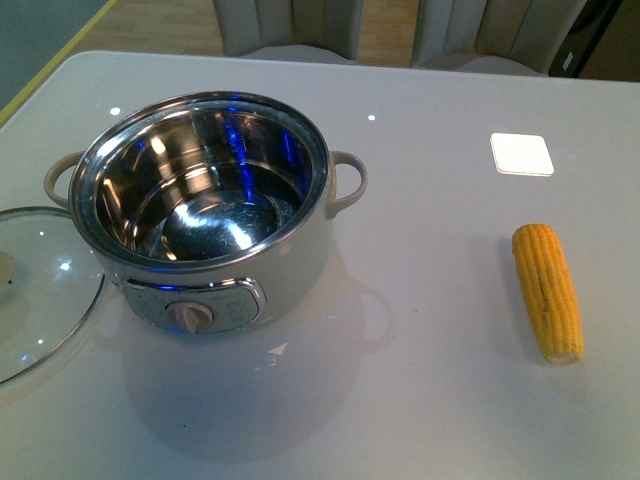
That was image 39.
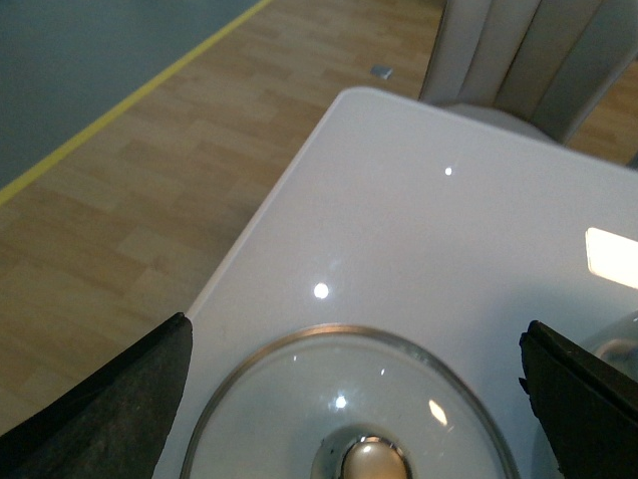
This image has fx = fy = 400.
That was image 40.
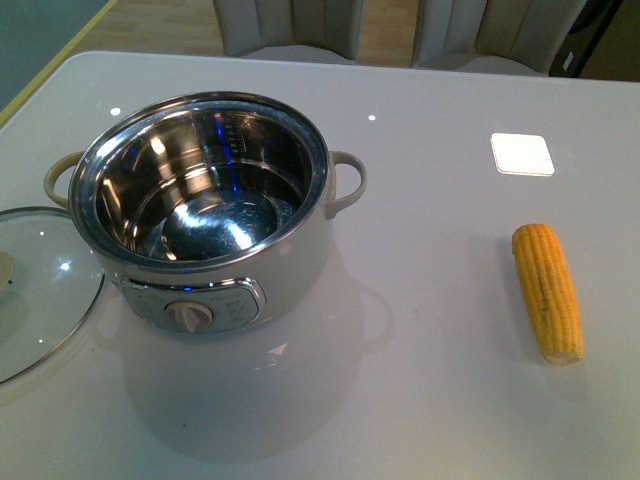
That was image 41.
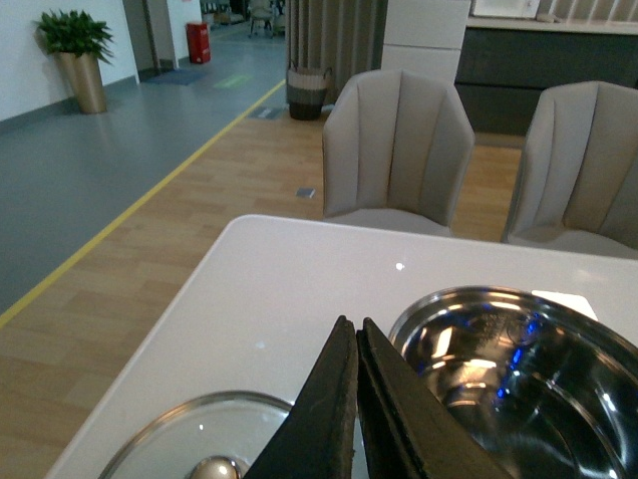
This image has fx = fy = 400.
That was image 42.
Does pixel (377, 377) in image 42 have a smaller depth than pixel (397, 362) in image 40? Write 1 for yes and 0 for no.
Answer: 1
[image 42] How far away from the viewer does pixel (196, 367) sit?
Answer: 50.0 cm
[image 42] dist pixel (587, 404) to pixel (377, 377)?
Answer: 38.9 cm
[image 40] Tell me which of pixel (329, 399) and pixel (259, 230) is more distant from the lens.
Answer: Pixel (259, 230)
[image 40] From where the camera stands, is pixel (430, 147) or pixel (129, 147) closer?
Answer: Pixel (430, 147)
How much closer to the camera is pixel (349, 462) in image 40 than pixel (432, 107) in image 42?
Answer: 107.2 cm
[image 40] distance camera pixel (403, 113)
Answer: 60.6 cm
